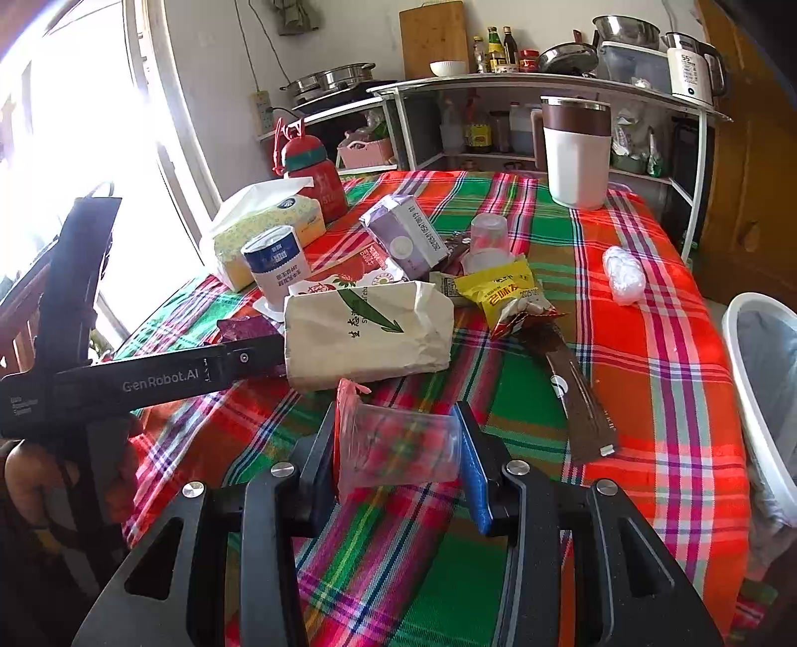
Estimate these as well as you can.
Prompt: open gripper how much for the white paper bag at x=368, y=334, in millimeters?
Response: 50

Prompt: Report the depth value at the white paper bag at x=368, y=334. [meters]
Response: 0.158

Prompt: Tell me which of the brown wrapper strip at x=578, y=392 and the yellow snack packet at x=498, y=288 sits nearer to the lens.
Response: brown wrapper strip

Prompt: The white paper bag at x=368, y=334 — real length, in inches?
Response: 3.6

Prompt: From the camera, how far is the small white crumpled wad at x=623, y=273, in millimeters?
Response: 161

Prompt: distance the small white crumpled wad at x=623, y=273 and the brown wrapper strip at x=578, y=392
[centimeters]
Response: 9.9

